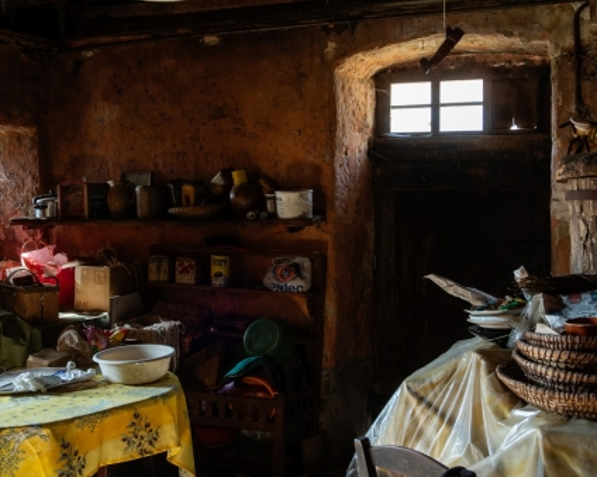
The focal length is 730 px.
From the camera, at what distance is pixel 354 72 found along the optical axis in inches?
196

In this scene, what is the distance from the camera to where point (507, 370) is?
8.97 ft

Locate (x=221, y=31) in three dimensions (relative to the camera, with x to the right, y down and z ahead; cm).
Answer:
(-53, -142, 495)

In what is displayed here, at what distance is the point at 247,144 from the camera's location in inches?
199

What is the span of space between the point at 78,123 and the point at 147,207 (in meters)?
1.13

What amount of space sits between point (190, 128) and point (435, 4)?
6.29 ft

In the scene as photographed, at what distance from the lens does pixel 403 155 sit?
16.8 feet

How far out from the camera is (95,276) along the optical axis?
507cm

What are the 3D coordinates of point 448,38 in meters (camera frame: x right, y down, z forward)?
(0.81, -1.09, 3.94)

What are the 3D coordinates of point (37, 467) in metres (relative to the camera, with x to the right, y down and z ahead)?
(-0.93, 0.81, 2.58)

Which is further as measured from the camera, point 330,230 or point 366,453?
point 330,230

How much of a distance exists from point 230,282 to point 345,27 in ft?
6.11

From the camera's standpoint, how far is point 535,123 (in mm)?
4822

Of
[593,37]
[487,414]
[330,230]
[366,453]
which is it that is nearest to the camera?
[366,453]

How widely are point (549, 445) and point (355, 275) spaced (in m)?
2.81

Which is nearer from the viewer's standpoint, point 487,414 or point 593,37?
point 487,414

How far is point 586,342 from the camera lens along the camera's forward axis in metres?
2.40

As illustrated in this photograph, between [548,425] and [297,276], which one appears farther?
[297,276]

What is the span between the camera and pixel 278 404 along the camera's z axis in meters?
4.38

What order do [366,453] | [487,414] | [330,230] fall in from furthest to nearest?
[330,230] → [487,414] → [366,453]

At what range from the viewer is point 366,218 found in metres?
5.22

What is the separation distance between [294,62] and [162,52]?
3.49ft

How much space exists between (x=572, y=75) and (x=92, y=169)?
3496 mm
